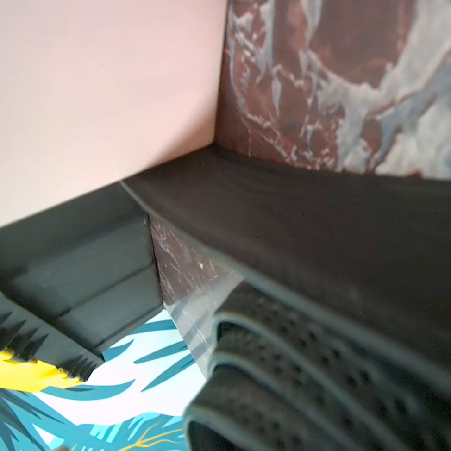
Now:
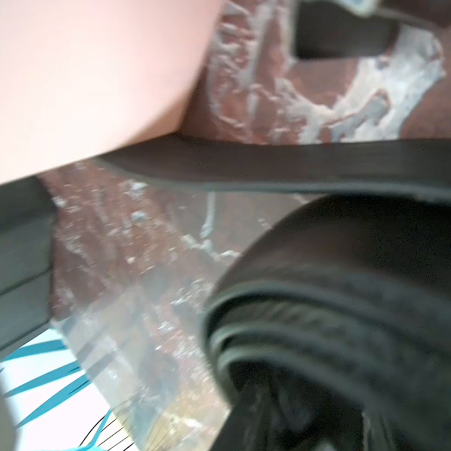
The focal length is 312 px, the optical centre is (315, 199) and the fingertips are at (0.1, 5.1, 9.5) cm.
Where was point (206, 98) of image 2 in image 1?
[231, 92]
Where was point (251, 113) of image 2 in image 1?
[276, 107]
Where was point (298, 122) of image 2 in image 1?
[334, 114]
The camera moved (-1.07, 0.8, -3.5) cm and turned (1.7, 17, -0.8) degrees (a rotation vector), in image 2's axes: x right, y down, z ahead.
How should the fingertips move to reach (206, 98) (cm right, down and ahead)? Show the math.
Match in image 1: (231, 92)
Lens distortion: small
With the camera's turn undone = (231, 92) rotated by (-1.7, -17, 0.8) degrees = (123, 86)
Shift in x = 123 - 206 = -83 px
Pixels from centre = 123 - 315 = -192 px
Depth = (focal length × move right - pixels from centre × move ahead) / shift = (312 × (-1.07) - (-192) × (-3.5)) / (-83) = (-333.84 - 672) / (-83) = -1005.84 / (-83) = 12.1 cm
Right of the camera ≈ -4.3 cm
Down from the camera ≈ -3.7 cm
From the fingertips = (right, down, depth) - fingertips = (-4.3, -3.7, 12.1) - (0.1, 5.1, 9.5) = (-4.4, -8.8, 2.6) cm
Between the fingers? no
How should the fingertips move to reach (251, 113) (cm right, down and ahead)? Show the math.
Match in image 1: (276, 107)
Lens distortion: small
With the camera's turn undone = (276, 107) rotated by (-1.7, -17, 0.8) degrees = (177, 108)
Shift in x = 177 - 251 = -74 px
Pixels from centre = 177 - 315 = -138 px
Depth = (focal length × move right - pixels from centre × move ahead) / shift = (312 × (-1.07) - (-138) × (-3.5)) / (-74) = (-333.84 - 483) / (-74) = -816.84 / (-74) = 11.0 cm
Right of the camera ≈ -2.3 cm
Down from the camera ≈ -2.8 cm
From the fingertips = (right, down, depth) - fingertips = (-2.3, -2.8, 11.0) - (0.1, 5.1, 9.5) = (-2.4, -7.9, 1.5) cm
Between the fingers? no
